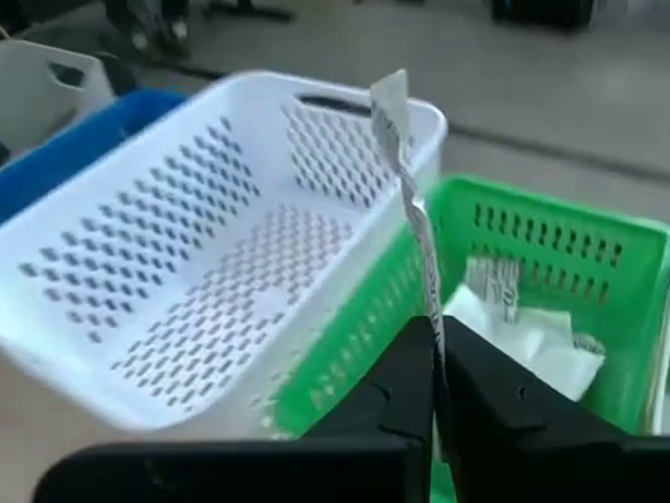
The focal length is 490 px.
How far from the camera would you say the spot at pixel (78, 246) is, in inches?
~10.0 in

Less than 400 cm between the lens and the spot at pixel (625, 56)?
Yes

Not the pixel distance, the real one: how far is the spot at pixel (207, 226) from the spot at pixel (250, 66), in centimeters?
~252.3 cm

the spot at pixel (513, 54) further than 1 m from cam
Yes

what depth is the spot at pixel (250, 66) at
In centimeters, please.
~261.9 cm

